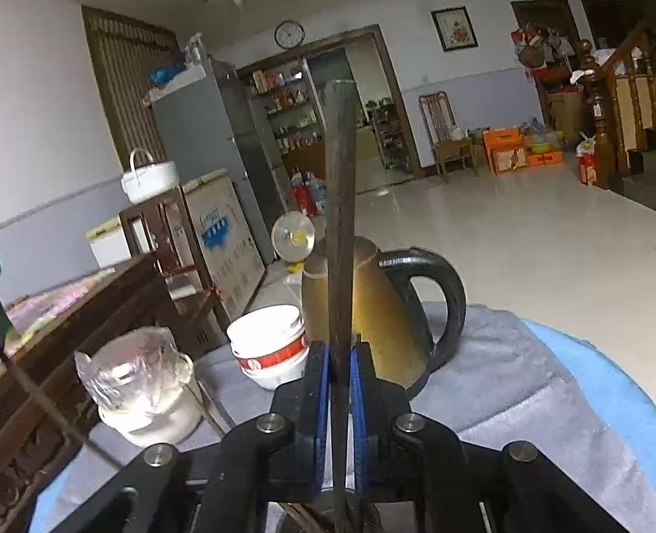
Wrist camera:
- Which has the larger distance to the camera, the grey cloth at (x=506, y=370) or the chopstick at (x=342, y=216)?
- the grey cloth
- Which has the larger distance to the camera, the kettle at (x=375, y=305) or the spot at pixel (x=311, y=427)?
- the kettle at (x=375, y=305)
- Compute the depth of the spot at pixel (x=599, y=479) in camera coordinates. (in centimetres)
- about 23.1 centimetres
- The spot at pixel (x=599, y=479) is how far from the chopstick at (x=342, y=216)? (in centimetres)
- about 36.4 centimetres
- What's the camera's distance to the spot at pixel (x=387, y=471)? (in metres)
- about 0.071 metres
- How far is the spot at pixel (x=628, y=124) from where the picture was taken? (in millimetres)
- about 1983 millimetres
